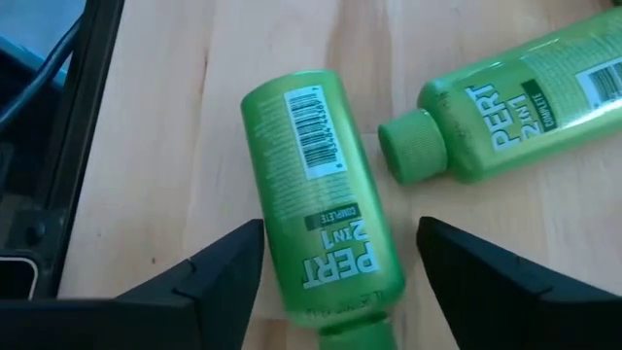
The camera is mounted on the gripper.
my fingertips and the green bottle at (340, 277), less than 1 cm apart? No.
